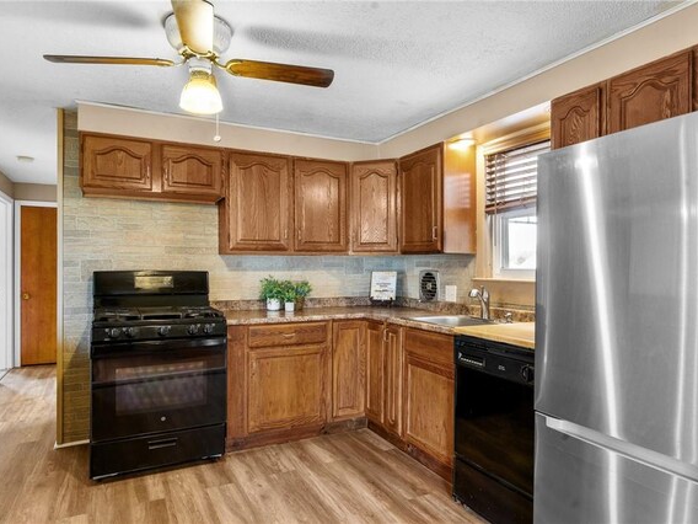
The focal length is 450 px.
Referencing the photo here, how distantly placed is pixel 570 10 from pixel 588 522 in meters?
2.05

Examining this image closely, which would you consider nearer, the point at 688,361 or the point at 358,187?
the point at 688,361

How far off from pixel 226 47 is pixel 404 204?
6.13 ft

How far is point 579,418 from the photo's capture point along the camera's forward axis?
5.18ft

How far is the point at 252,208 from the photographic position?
3.47 m

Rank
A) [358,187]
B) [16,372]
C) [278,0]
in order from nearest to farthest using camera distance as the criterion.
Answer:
[278,0], [358,187], [16,372]

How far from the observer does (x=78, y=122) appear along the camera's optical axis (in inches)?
122

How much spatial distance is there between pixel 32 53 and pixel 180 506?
8.24ft

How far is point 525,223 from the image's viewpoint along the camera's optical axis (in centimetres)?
304

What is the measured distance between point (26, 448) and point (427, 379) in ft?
9.26

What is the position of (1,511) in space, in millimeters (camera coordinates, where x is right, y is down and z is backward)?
(-1816, 1302, -2357)

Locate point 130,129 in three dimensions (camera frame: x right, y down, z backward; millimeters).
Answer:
(-1547, -937, -3195)

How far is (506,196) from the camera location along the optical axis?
3107mm

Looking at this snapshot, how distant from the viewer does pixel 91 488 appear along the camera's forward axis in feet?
8.50

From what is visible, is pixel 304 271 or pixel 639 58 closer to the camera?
pixel 639 58

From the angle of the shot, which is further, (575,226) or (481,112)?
(481,112)

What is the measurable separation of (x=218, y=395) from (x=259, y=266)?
119 cm

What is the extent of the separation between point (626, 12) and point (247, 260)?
2923mm

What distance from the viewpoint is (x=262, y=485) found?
2646mm

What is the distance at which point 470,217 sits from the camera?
3.26 metres

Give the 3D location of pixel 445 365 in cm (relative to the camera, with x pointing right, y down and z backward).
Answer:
(56, 61, -263)

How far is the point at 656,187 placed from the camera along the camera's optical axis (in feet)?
4.43

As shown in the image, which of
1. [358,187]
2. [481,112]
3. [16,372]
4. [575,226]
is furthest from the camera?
[16,372]
